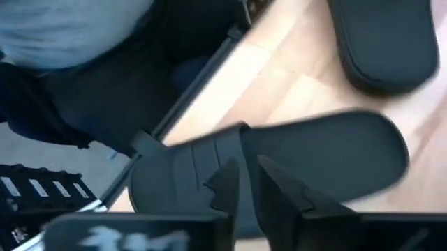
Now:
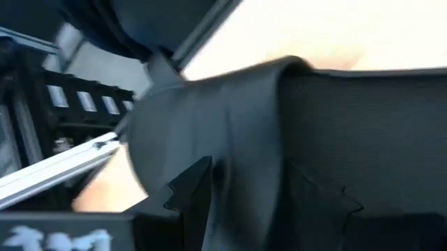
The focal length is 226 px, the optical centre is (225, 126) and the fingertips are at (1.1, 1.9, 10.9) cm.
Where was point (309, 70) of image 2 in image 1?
[247, 129]
